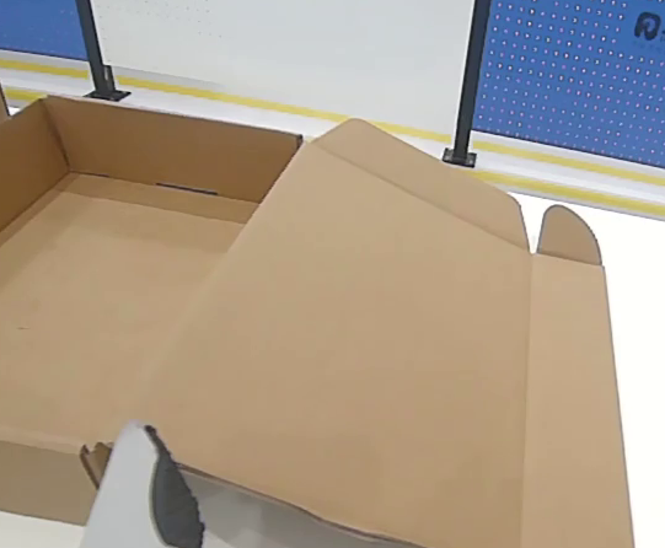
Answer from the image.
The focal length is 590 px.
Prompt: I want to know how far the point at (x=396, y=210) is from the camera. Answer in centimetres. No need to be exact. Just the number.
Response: 47

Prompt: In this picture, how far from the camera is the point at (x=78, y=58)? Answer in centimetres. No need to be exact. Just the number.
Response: 285

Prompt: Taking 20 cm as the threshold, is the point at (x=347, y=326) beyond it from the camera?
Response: yes

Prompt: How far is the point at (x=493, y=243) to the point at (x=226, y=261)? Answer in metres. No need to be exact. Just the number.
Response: 0.22

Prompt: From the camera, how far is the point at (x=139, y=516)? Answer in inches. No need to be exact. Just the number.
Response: 4

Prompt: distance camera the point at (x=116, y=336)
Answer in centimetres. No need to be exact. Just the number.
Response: 42

